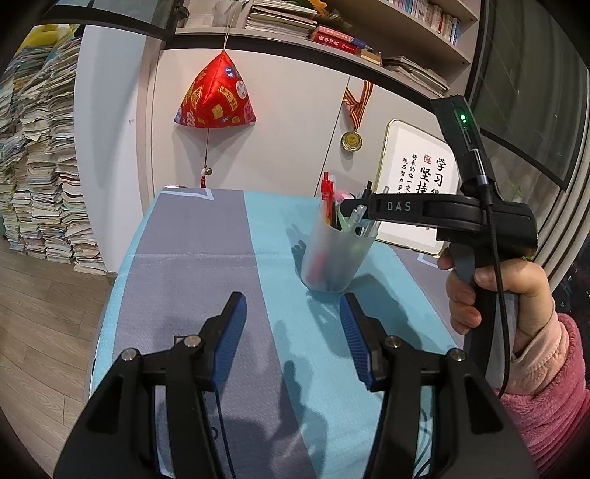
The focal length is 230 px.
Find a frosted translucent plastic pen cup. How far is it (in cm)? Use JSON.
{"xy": [334, 258], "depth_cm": 24.4}
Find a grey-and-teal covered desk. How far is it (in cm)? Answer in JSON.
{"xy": [207, 258], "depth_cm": 27.6}
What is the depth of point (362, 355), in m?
0.076
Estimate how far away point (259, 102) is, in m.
0.504
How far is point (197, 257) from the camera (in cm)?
27.3
